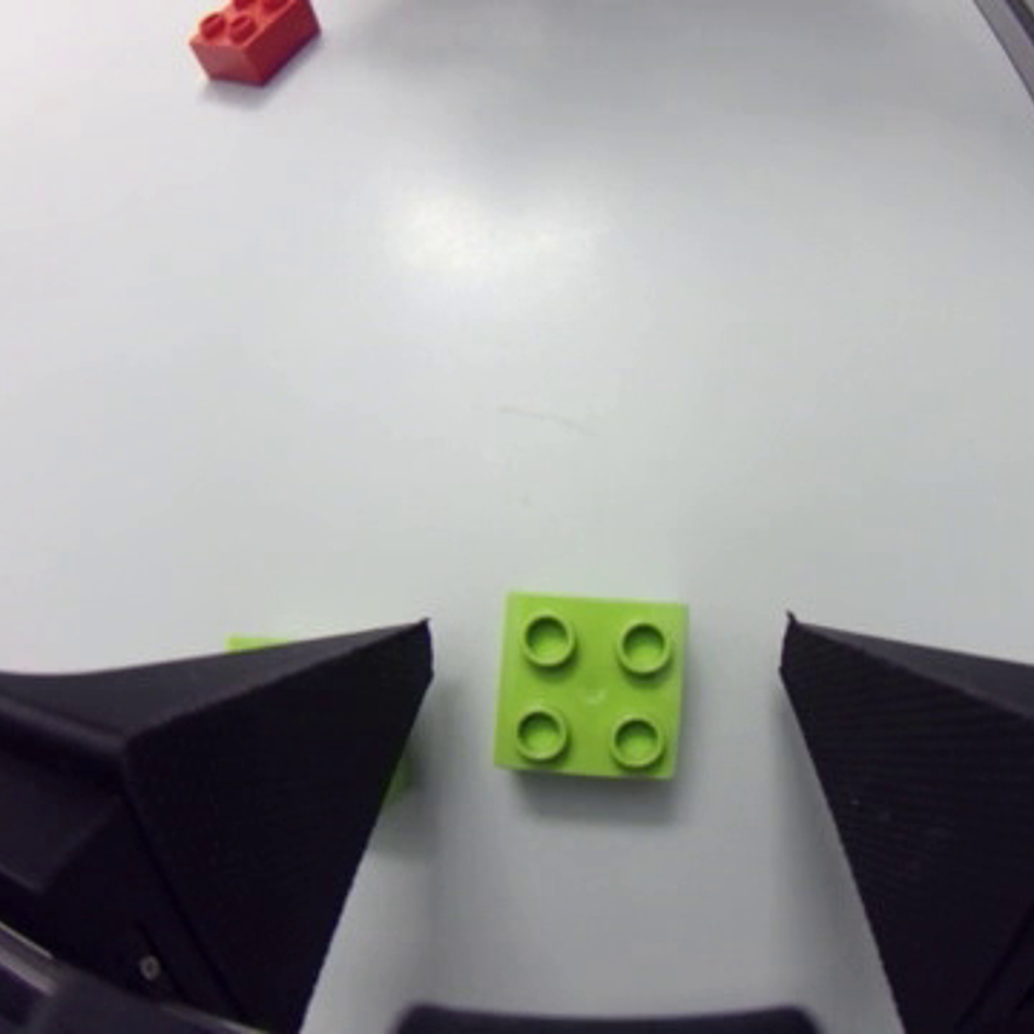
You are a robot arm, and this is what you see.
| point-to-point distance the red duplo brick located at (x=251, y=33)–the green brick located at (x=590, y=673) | 8.1 inches. |
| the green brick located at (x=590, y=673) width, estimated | 1.2 inches. |
